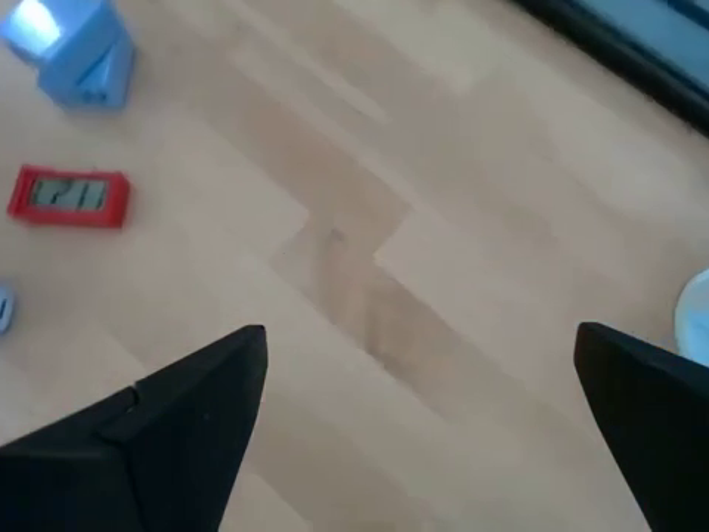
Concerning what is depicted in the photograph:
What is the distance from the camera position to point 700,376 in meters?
0.074

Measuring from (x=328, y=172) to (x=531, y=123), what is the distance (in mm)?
154

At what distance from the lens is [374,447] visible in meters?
0.282

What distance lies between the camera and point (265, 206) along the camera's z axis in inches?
12.83

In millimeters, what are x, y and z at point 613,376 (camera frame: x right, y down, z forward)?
(50, 21, 89)

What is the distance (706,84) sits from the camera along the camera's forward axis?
0.344 meters

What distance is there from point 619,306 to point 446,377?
12.7 centimetres

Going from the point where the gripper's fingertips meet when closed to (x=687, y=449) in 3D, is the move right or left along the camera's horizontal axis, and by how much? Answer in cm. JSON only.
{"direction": "right", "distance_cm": 3.4}

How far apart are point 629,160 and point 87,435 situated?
0.377 meters

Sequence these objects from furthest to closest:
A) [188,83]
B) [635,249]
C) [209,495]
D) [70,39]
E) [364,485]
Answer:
[188,83], [635,249], [70,39], [364,485], [209,495]

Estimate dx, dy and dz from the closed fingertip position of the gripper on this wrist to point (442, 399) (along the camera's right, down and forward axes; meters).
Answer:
(0.037, 0.063, 0.182)

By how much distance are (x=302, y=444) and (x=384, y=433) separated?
0.049 meters

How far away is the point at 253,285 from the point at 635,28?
1.156 feet

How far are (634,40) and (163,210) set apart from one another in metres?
0.368

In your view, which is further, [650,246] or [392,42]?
[392,42]

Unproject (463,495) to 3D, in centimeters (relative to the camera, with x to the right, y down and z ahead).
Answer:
(6.3, 13.3, 27.5)

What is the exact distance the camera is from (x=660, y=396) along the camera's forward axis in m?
0.076

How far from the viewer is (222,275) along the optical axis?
12.27 inches

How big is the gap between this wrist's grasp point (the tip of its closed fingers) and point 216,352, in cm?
4.6

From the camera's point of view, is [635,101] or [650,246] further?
[635,101]

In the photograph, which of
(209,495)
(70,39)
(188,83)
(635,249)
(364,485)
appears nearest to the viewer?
(209,495)

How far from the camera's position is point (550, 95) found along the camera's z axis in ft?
1.163

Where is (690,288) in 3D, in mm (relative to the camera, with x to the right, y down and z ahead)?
(224, 15, 306)

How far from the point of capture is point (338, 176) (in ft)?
1.092

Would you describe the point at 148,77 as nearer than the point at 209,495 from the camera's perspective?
No

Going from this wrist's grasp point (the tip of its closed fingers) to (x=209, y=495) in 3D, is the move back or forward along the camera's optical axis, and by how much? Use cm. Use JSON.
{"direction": "back", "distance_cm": 2.7}

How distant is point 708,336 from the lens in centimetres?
29.1
